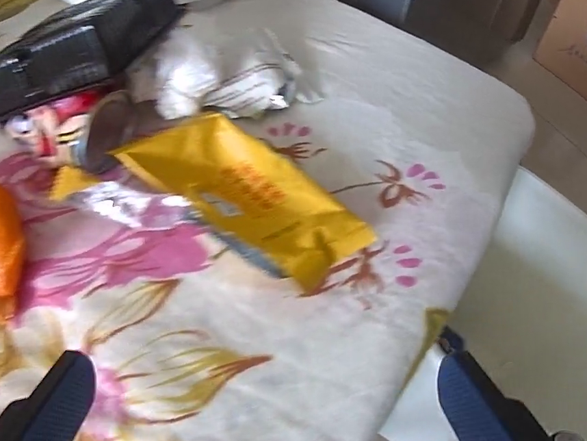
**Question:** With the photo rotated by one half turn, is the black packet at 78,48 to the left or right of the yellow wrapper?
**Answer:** Right.

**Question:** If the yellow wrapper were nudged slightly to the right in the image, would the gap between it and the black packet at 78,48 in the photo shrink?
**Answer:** No.

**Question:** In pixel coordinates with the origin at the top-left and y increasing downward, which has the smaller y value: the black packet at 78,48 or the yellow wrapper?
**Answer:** The black packet.

